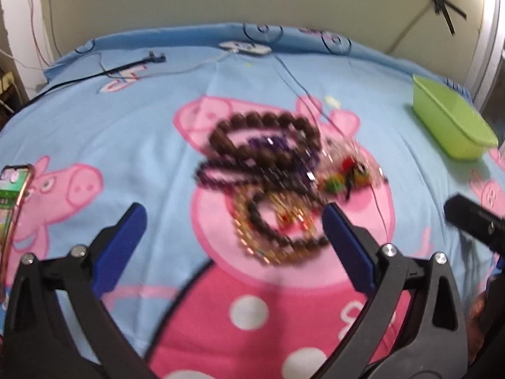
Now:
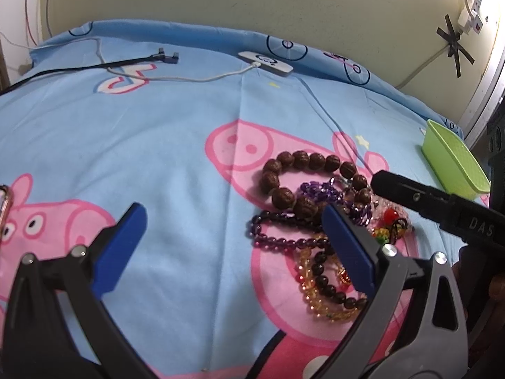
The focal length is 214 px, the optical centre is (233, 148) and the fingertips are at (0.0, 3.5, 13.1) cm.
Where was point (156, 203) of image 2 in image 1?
[130, 158]
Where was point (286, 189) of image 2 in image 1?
[229, 140]
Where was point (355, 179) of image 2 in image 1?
[306, 130]
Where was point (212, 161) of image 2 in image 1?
[176, 127]
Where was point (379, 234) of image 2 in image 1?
[330, 179]
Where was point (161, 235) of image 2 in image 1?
[130, 178]
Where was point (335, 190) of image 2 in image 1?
[282, 140]
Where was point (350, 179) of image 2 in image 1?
[302, 130]
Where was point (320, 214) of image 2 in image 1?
[262, 160]
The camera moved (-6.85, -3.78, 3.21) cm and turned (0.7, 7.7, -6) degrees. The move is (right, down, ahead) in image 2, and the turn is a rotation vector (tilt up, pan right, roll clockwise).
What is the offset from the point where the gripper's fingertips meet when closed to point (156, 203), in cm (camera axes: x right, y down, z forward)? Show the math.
In image 1: (130, 158)
Lens distortion: too large to triangulate
Estimated depth ≈ 14.0 cm
Right of the camera ≈ -5.4 cm
Down from the camera ≈ 3.9 cm
From the fingertips = (right, down, depth) − fingertips = (-5.4, 3.9, 14.0) − (0.0, 3.5, 13.1) = (-5.4, 0.4, 0.9) cm
Is that point where the fingertips would close? no
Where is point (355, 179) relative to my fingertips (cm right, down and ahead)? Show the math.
In image 1: (306, 130)
Lens distortion: too large to triangulate
Estimated depth ≈ 17.5 cm
Right of the camera ≈ 11.4 cm
Down from the camera ≈ 2.9 cm
From the fingertips = (right, down, depth) − fingertips = (11.4, 2.9, 17.5) − (0.0, 3.5, 13.1) = (11.4, -0.6, 4.4) cm
Is that point where the fingertips would close? no
